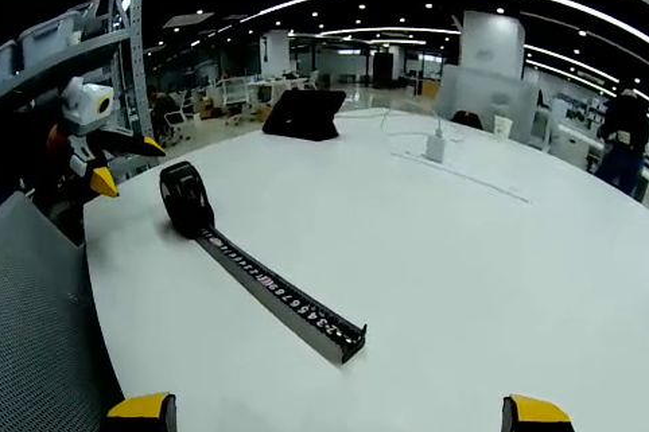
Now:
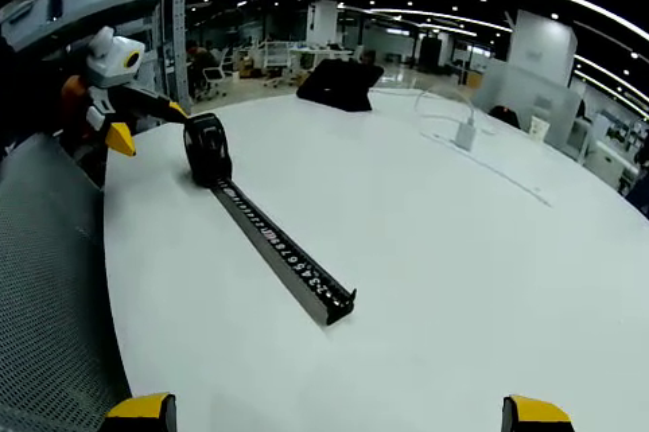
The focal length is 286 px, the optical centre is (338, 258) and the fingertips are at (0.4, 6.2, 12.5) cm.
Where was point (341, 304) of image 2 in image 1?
[353, 340]
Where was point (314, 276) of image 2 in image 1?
[320, 317]
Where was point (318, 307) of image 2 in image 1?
[331, 348]
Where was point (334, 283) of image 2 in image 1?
[342, 321]
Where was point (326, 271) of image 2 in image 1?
[331, 310]
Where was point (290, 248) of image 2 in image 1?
[290, 292]
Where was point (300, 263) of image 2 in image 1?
[304, 305]
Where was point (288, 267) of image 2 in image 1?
[292, 311]
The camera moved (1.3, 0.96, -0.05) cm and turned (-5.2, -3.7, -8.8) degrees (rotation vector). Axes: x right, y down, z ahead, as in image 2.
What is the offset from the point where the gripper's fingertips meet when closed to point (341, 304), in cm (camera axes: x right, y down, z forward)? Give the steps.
In image 1: (353, 340)
Lens distortion: small
With the camera's turn undone = (353, 340) rotated by (5.2, 3.7, 8.8) degrees = (360, 316)
Parallax in x = 360 - 341 = 19 px
Pixels from centre = 360 - 338 = 22 px
Depth = (focal length × move right - pixels from centre × move ahead) / parallax = (286 × 1.3 - 22 × (-0.05)) / 19 = (371.8 - (-1.1)) / 19 = 372.9 / 19 = 19.6 cm
Right of the camera = (x - centre x) × depth / focal length = (341 - 338) × 19.6 / 286 = 0.2 cm
Down from the camera = (y - centre y) × depth / focal length = (304 - 258) × 19.6 / 286 = 3.2 cm
From the fingertips = (right, down, depth) - fingertips = (0.2, 3.2, 19.6) - (0.4, 6.2, 12.5) = (-0.2, -3.0, 7.1) cm
Between the fingers? no
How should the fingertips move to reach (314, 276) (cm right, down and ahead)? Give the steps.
In image 1: (320, 317)
Lens distortion: small
With the camera's turn undone = (320, 317) rotated by (5.2, 3.7, 8.8) degrees = (332, 288)
Parallax in x = 332 - 314 = 18 px
Pixels from centre = 332 - 338 = -6 px
Depth = (focal length × move right - pixels from centre × move ahead) / parallax = (286 × 1.3 - (-6) × (-0.05)) / 18 = (371.8 - 0.3) / 18 = 371.5 / 18 = 20.6 cm
Right of the camera = (x - centre x) × depth / focal length = (314 - 338) × 20.6 / 286 = -1.7 cm
Down from the camera = (y - centre y) × depth / focal length = (276 - 258) × 20.6 / 286 = 1.3 cm
From the fingertips = (right, down, depth) - fingertips = (-1.7, 1.3, 20.6) - (0.4, 6.2, 12.5) = (-2.1, -4.9, 8.1) cm
Between the fingers? no
